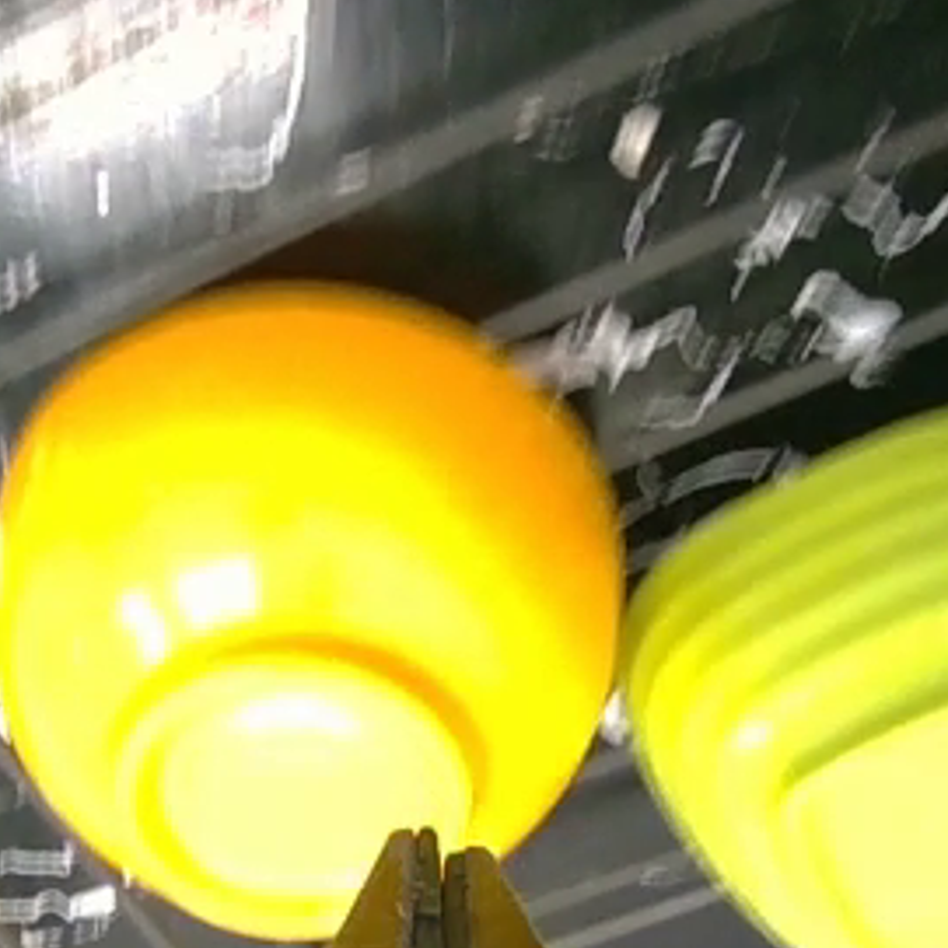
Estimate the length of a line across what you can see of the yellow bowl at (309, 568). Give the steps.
True size ≈ 10.2 cm
Opposite edges: (10, 732), (595, 463)
Size in pixels = √((595 - 10)² + (732 - 463)²) = 644 px
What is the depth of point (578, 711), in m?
0.223
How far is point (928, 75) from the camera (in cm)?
22.1
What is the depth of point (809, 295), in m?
0.242
